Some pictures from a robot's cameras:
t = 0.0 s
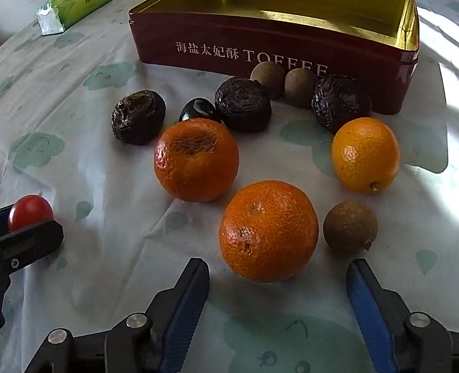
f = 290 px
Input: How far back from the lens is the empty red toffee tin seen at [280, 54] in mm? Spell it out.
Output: one hundred seventy-two millimetres
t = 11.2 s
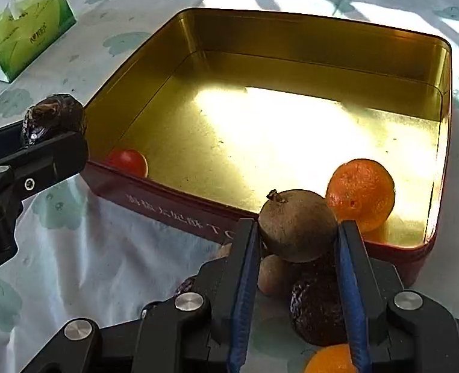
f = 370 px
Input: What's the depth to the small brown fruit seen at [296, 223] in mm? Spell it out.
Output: one hundred ten millimetres
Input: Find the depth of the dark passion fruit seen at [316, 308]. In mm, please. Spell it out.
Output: one hundred sixty-four millimetres
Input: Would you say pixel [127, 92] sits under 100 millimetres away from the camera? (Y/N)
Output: N
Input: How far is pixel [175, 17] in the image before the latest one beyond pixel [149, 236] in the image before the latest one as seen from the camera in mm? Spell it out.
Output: forty-one millimetres
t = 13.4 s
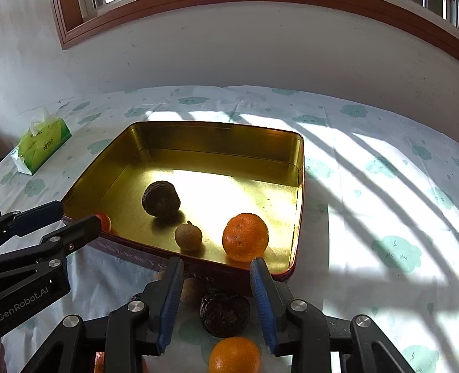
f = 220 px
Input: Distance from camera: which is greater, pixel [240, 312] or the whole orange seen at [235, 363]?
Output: pixel [240, 312]
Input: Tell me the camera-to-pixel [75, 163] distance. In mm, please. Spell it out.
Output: three hundred twenty-five millimetres
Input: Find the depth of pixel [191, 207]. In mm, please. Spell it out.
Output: two hundred thirty-nine millimetres
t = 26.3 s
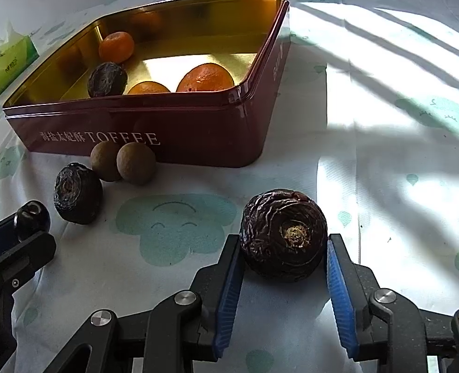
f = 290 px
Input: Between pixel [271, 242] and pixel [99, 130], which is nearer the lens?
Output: pixel [271, 242]
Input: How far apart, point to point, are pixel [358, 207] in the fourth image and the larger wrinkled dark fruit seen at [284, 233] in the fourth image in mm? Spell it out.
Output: fifty-one millimetres
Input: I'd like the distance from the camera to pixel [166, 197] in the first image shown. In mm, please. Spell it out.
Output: one hundred fifty-one millimetres
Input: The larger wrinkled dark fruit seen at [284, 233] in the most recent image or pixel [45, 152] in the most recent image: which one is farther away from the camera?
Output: pixel [45, 152] in the most recent image
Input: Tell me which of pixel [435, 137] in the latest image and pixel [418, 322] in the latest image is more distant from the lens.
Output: pixel [435, 137] in the latest image
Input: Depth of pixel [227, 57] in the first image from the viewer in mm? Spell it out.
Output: one hundred ninety-four millimetres
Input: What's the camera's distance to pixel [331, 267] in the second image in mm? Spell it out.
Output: one hundred seventy-five millimetres
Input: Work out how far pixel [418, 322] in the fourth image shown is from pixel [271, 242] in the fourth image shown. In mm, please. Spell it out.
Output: sixty-one millimetres
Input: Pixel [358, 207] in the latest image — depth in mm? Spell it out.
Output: one hundred thirty-two millimetres
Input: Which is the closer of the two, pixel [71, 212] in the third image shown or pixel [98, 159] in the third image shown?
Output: pixel [71, 212] in the third image shown
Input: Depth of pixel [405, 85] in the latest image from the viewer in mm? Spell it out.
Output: one hundred eighty-two millimetres
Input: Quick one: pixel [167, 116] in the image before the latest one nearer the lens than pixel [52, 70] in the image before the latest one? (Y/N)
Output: Y
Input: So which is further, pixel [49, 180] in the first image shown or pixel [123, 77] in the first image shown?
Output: pixel [123, 77] in the first image shown
